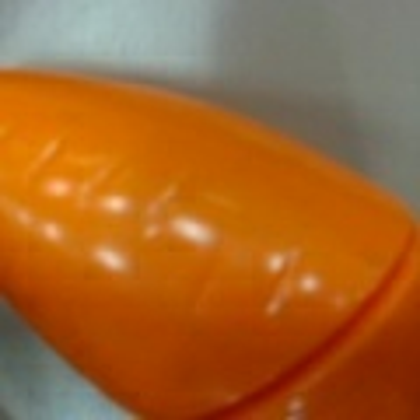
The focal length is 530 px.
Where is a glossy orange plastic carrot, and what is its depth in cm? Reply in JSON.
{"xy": [194, 264], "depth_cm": 4.3}
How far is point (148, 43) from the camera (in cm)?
6.6
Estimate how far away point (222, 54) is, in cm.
6.6
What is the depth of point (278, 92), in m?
0.067
